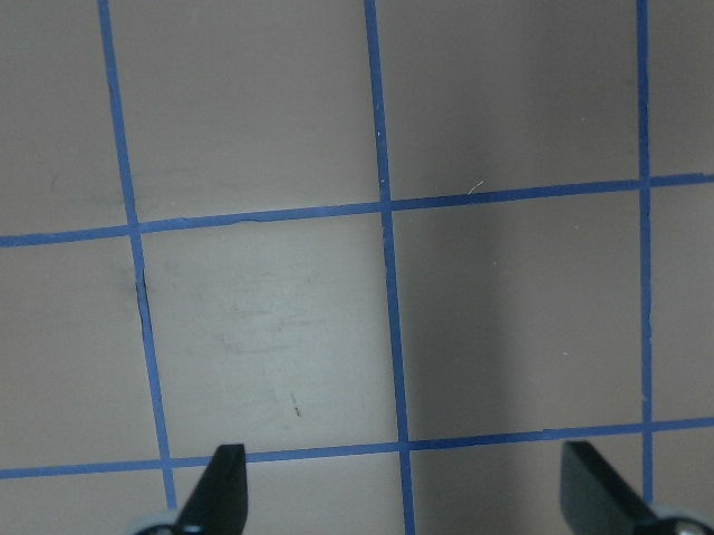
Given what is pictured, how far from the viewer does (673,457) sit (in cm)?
51.3

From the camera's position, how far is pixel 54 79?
475 mm

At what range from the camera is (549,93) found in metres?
0.471

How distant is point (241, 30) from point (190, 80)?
0.215 feet

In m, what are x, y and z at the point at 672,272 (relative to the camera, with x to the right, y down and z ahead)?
(0.295, 0.006, 0.490)

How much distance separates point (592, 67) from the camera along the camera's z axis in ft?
1.534

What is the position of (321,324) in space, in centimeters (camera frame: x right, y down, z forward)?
(-3.9, 5.7, 50.2)

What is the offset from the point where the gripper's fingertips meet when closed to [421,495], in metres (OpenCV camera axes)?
(0.048, 0.173, 0.361)

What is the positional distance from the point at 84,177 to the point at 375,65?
29.2 centimetres

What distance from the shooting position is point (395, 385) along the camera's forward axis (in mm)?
508

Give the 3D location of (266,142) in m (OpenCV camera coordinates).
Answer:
(-0.089, -0.116, 0.480)

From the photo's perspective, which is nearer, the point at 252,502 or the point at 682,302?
the point at 682,302

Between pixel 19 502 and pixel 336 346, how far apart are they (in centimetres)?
36.9

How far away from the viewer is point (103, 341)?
50.6 cm

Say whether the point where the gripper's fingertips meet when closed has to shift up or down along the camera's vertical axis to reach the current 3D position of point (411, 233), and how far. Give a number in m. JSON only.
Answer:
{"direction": "up", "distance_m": 0.090}

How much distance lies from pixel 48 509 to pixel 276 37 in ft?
1.723

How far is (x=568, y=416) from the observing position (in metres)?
0.509

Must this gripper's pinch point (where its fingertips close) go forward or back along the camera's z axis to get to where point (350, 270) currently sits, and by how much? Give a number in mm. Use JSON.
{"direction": "forward", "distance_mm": 334}

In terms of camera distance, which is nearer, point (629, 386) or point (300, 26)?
point (300, 26)

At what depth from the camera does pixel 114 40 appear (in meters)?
0.470

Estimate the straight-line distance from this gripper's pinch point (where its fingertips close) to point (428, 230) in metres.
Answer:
0.345

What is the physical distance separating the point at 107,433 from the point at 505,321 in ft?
1.350

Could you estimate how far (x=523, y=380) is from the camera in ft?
1.657

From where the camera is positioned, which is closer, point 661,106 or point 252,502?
point 661,106

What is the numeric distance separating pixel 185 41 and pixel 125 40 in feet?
0.182
